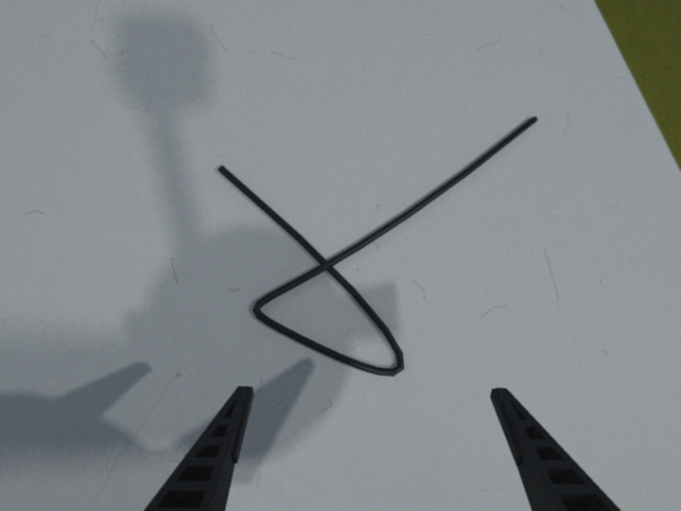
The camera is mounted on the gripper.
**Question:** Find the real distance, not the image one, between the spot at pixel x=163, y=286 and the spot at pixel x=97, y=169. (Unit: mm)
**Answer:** 68 millimeters

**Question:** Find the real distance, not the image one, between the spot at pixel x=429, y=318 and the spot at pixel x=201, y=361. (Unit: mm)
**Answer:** 117 millimeters

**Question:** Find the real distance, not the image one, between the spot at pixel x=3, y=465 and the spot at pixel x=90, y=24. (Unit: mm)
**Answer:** 219 millimeters

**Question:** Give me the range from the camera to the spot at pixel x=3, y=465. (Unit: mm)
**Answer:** 174 millimeters

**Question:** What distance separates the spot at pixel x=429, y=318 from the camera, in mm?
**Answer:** 223 millimeters

